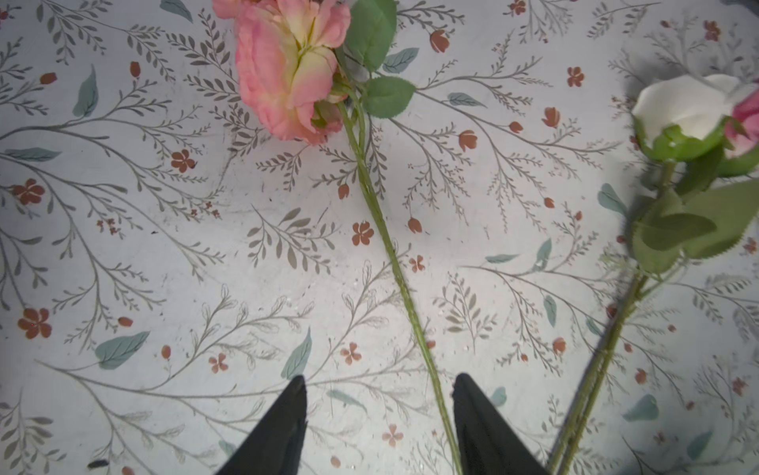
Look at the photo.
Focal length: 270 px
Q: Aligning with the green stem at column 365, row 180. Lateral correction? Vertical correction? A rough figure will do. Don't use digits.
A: Left: one centimetre, up: four centimetres.
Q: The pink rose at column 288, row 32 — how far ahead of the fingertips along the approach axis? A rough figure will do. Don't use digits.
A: Ten centimetres.
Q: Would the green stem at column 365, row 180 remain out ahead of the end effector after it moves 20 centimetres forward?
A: No.
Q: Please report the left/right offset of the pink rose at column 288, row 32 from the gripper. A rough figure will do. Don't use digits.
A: Left: four centimetres.
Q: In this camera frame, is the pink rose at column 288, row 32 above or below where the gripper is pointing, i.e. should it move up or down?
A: Up.
